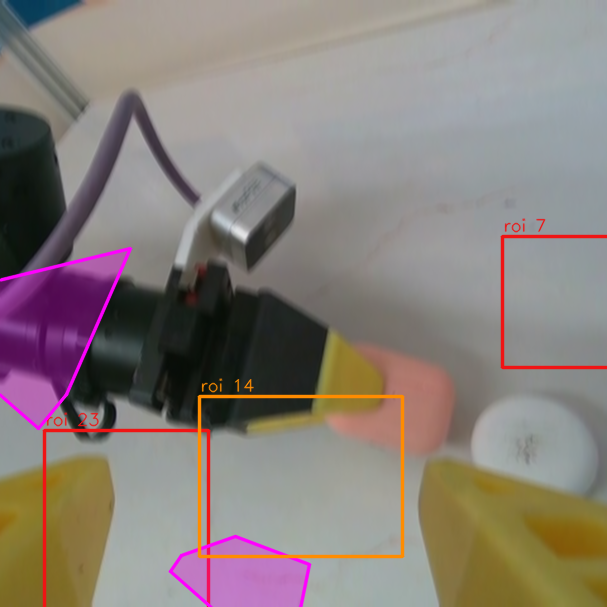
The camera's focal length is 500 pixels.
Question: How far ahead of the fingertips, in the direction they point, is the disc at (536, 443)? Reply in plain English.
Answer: About 93mm, forward only.

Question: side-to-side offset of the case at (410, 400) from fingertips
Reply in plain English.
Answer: 65mm right or so.

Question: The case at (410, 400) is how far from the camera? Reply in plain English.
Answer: About 221mm from the camera.

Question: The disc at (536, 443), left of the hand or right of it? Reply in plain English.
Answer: The disc at (536, 443)? right.

